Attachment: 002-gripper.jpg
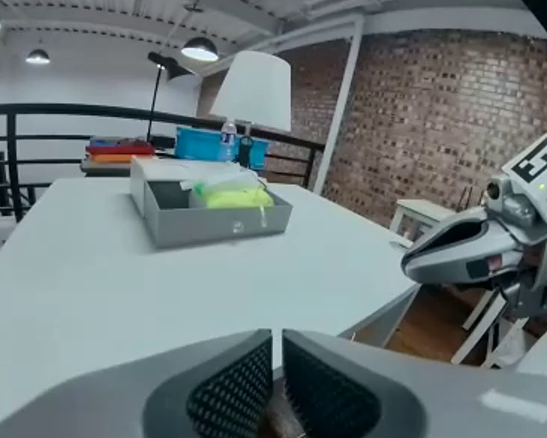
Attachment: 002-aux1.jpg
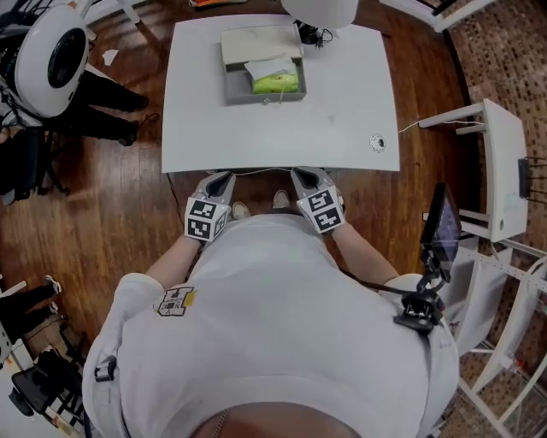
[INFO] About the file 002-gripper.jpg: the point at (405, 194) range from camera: 1.90 metres
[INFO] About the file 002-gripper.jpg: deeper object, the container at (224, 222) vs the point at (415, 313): the point at (415, 313)
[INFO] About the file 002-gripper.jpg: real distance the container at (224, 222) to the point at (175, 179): 0.13 metres
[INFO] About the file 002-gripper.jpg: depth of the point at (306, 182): 2.73 metres
